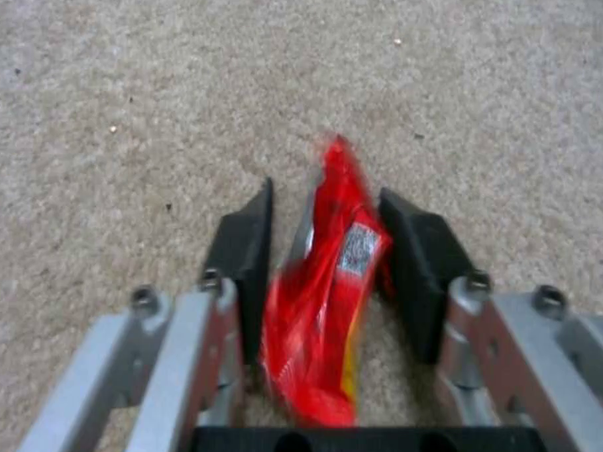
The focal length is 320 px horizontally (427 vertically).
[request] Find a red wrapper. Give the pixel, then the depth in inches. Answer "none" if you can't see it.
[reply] (329, 274), 3.9 inches
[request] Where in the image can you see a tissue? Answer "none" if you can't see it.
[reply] none
